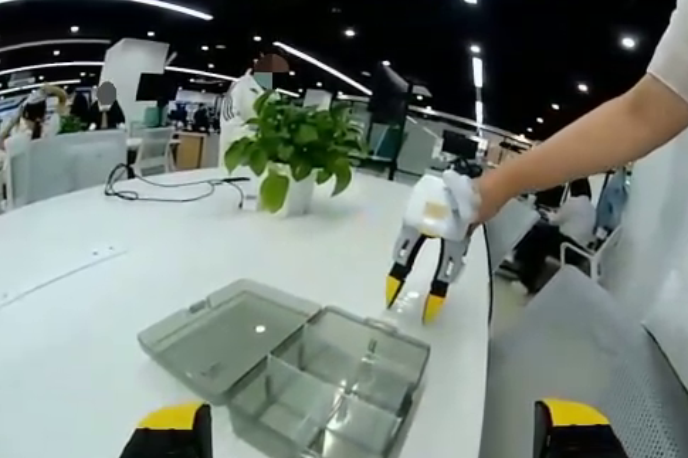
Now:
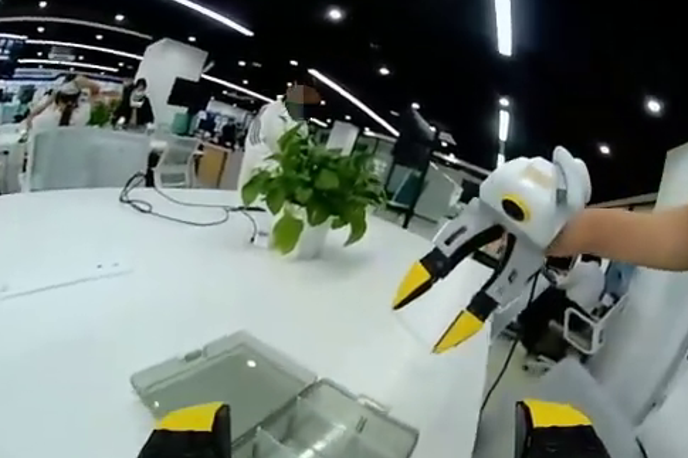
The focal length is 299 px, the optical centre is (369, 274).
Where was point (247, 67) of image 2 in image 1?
[211, 50]
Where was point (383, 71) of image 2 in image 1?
[349, 33]
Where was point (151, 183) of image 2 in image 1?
[133, 175]
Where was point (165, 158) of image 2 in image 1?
[142, 153]
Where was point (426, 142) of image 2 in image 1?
[401, 95]
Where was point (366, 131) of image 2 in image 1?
[339, 95]
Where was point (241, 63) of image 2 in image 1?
[205, 47]
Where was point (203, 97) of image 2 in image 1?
[171, 88]
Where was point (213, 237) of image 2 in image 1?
[201, 209]
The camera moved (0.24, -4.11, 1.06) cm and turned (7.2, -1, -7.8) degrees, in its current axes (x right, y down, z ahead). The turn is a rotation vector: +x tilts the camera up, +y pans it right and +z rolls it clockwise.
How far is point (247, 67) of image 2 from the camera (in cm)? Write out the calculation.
In image 1: (211, 50)
Lens distortion: too large to triangulate
Depth by eye ≈ 422.6 cm
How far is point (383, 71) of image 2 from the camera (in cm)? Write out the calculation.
In image 1: (349, 33)
Lens distortion: too large to triangulate
Depth by eye ≈ 382.4 cm
